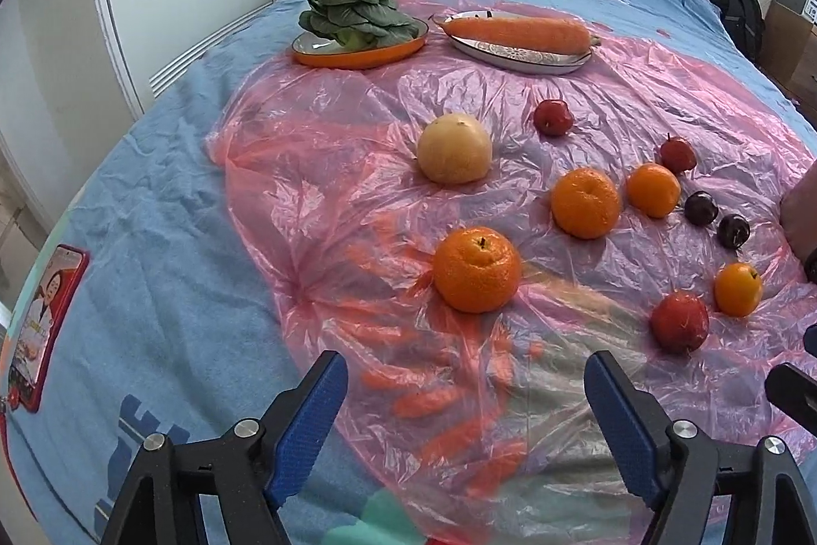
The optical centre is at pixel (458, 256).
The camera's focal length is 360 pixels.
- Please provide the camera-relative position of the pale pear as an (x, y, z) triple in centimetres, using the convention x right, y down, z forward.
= (-0.4, -7.0, 21.8)
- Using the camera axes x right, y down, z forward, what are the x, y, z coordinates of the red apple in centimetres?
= (11.9, 3.3, 16.5)
